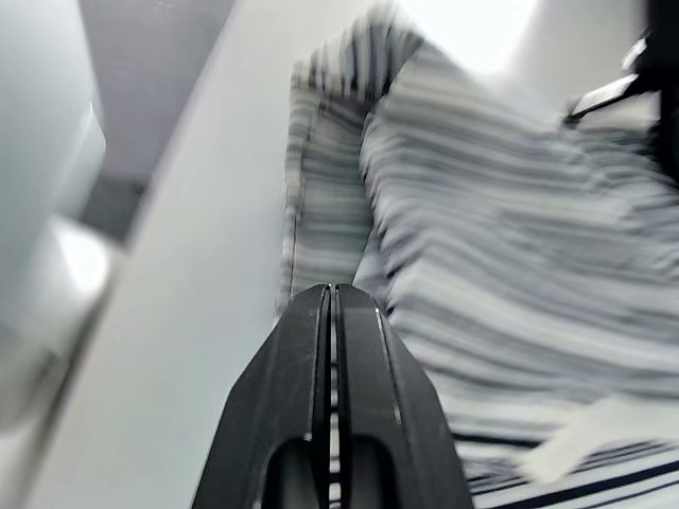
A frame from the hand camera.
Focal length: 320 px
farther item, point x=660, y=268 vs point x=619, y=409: point x=660, y=268
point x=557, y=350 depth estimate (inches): 6
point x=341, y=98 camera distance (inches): 7
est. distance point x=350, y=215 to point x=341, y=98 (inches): 3
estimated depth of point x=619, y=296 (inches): 7
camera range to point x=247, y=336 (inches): 6
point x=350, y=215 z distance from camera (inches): 7
